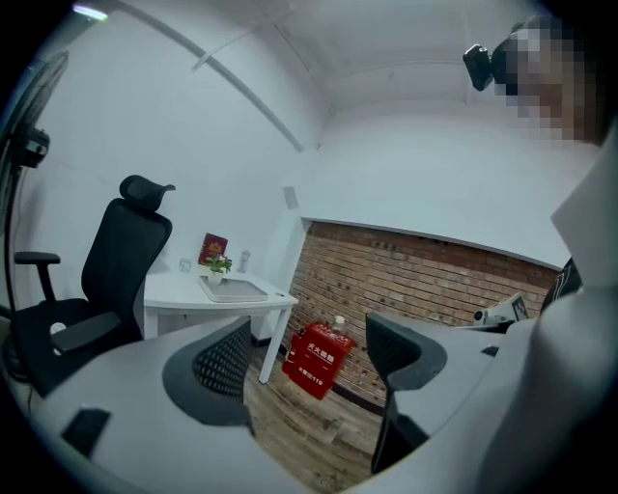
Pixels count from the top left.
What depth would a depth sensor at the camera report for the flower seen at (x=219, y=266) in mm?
602 mm
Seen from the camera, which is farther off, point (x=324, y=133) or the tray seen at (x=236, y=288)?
point (x=324, y=133)
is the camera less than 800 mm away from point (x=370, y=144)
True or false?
false
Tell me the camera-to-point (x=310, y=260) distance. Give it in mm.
1376 mm
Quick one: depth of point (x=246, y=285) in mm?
786 mm
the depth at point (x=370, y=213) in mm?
1034 mm
